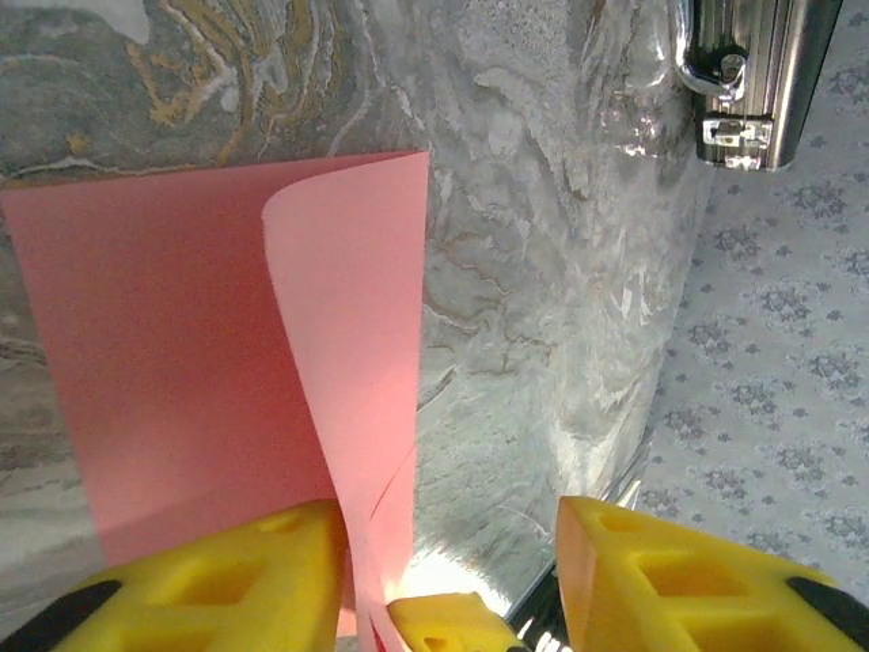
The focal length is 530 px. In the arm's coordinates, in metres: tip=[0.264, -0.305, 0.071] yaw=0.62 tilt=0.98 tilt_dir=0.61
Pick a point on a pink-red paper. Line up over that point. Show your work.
Pink-red paper: pixel (173, 311)
Where the gripper would land: (247, 422)
Offset right in the picture ~ -0.011 m
Offset up in the picture ~ 0.031 m
Picture right, in the arm's axes = (cos(yaw), sin(yaw)) = (cos(0.62), sin(0.62)) = (0.814, 0.581)
Picture up, in the arm's axes = (-sin(yaw), cos(yaw)) = (-0.581, 0.814)
Move = offset right * picture right + offset up * picture up = -0.011 * (0.814, 0.581) + 0.031 * (-0.581, 0.814) = (-0.027, 0.019) m
Target = tip + move = (0.264, -0.305) + (-0.027, 0.019) = (0.237, -0.286) m
Distance to move = sqrt((-0.027)**2 + 0.019**2) = 0.033 m
Lined up before moving (within 0.02 m)? 0.033 >= 0.02, so no
